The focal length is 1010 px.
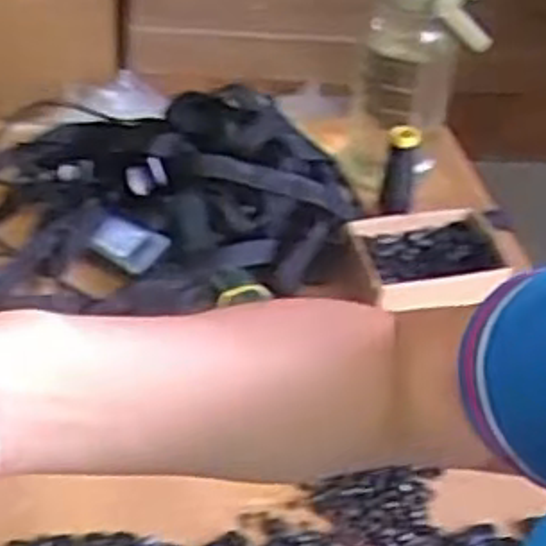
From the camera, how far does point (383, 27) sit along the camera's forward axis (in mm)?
1018

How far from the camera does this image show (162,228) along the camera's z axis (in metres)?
0.916

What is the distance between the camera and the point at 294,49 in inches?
100.63

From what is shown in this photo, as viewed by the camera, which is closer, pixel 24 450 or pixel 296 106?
pixel 24 450

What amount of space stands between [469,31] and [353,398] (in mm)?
644

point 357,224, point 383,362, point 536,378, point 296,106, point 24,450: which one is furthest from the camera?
point 296,106

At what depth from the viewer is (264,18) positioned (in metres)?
2.522

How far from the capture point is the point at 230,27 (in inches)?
99.86

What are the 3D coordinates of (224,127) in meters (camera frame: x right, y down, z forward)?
(-0.044, -0.132, 0.932)

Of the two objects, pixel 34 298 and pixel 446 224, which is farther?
pixel 446 224

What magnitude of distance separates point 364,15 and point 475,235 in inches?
64.46

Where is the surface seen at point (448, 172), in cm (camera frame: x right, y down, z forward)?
(19.0, -10.8, 109.8)

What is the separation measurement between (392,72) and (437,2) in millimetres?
108

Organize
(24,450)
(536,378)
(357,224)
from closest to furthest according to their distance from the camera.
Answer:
(24,450) → (536,378) → (357,224)

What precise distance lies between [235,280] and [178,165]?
0.127 meters

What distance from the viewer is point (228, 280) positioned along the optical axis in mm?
884

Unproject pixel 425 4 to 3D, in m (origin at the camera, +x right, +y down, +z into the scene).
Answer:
(0.142, -0.249, 0.950)

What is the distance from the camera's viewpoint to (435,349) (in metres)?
0.429

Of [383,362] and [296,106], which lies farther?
[296,106]

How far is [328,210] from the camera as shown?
95.0 cm

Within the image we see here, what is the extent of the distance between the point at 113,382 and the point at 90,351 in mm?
14

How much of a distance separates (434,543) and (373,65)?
52.5 centimetres

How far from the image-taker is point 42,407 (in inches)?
12.72
